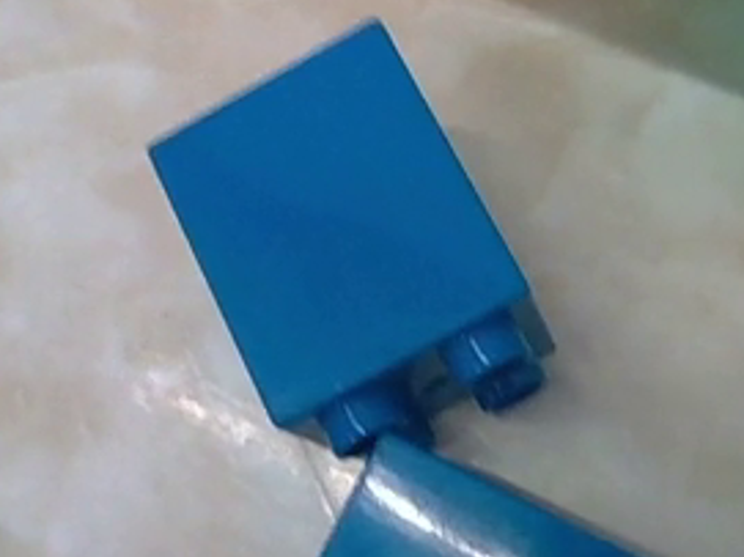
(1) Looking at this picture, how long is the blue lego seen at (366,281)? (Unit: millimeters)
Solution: 46 millimeters
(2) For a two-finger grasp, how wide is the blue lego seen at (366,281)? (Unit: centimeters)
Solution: 3.1 centimeters
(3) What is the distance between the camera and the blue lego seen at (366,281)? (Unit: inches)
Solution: 4.7 inches
